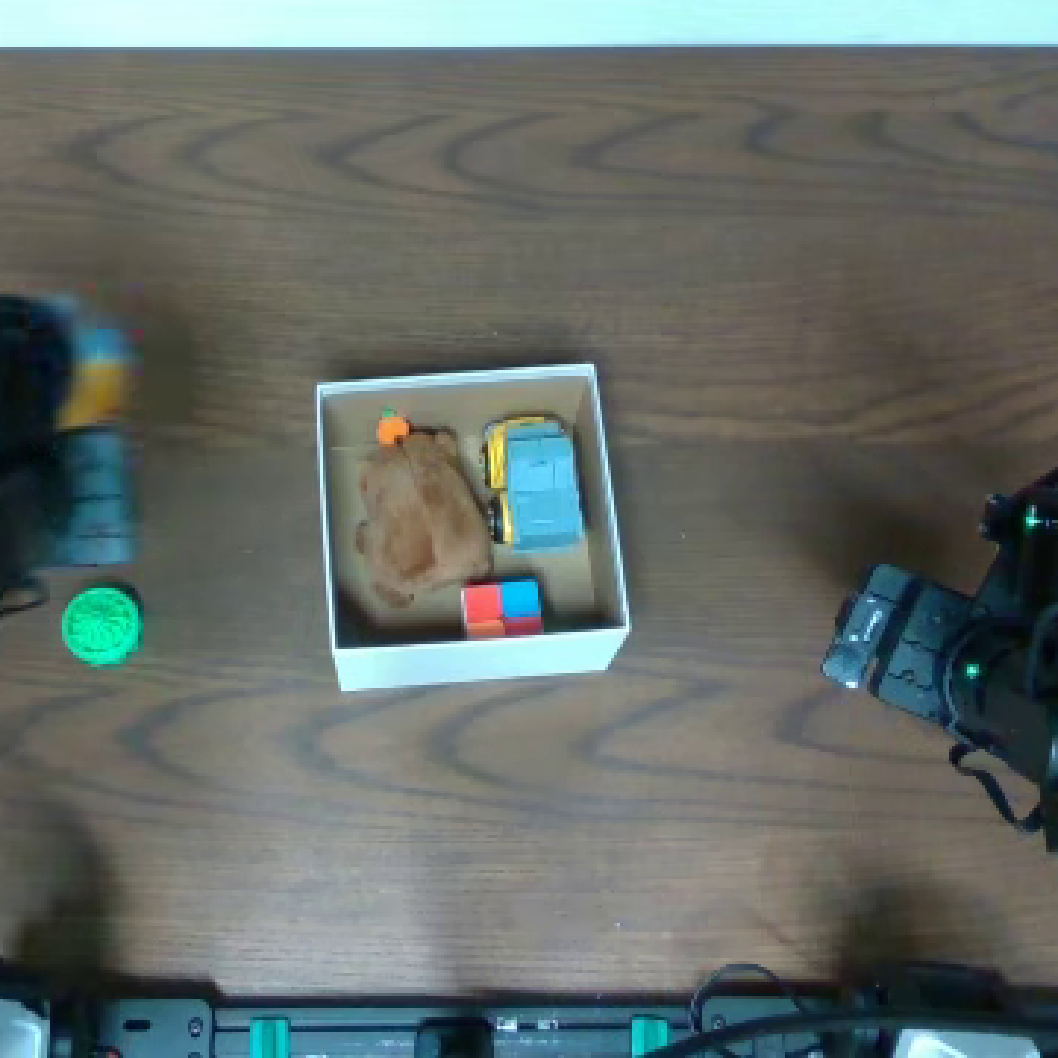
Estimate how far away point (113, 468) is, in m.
0.639
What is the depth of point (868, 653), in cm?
70.6
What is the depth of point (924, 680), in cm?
68.0
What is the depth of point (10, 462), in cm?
58.7
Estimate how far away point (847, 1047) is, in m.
0.712
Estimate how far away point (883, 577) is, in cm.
69.6
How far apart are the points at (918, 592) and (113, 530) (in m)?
0.404
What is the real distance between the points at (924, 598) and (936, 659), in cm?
3.2
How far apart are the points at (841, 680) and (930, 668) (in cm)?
4.6
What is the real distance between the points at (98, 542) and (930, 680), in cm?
42.1
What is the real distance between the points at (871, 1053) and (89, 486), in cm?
50.0
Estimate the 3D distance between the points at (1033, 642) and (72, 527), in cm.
45.4
